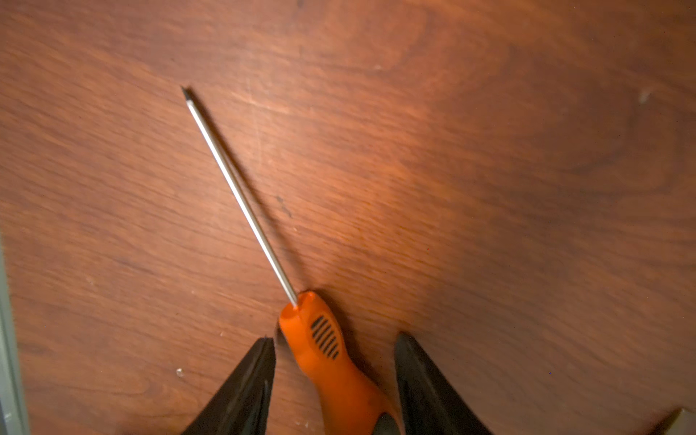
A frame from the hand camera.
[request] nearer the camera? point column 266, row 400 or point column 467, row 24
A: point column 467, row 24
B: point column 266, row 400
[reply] A: point column 467, row 24
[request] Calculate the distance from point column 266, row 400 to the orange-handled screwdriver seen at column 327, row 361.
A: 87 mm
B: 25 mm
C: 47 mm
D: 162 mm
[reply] B: 25 mm
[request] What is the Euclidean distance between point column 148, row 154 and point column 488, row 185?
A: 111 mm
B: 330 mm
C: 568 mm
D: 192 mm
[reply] A: 111 mm
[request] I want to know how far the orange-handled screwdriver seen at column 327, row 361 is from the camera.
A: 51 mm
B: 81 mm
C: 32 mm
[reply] B: 81 mm
